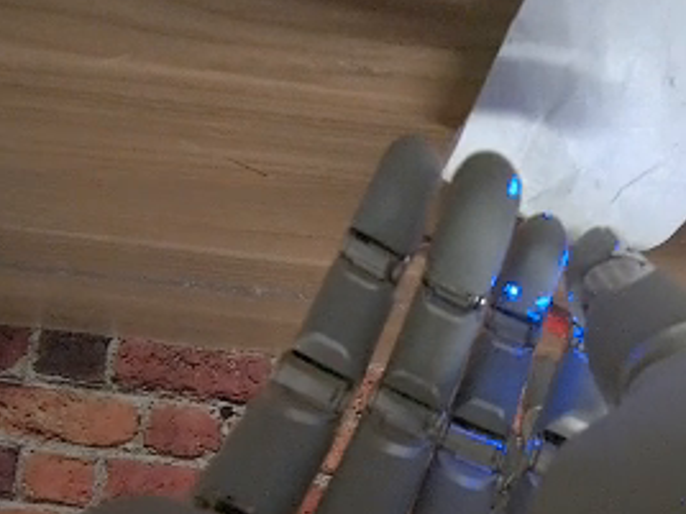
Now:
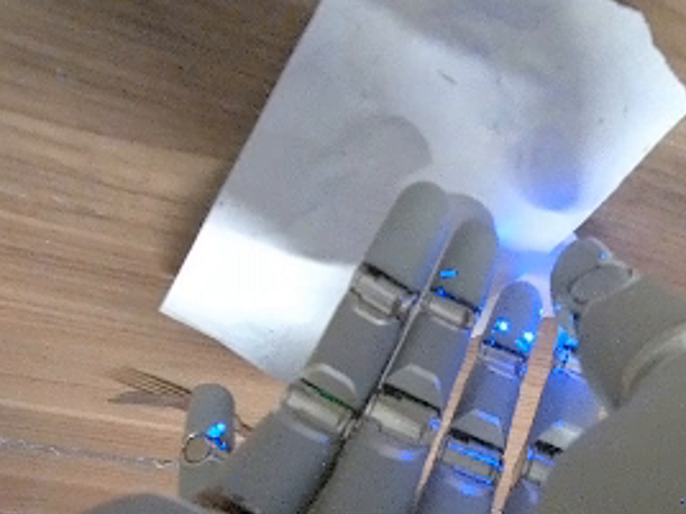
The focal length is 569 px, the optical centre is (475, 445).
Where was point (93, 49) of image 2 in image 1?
out of view
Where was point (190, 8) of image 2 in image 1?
out of view
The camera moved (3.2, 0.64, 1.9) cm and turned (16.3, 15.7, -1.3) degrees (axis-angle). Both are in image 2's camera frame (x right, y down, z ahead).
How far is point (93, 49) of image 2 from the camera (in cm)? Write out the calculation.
In image 1: out of view, so can't triangulate
Estimated depth ≈ 12.8 cm
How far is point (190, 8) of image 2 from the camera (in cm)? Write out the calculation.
In image 1: out of view, so can't triangulate
Estimated depth ≈ 11.9 cm
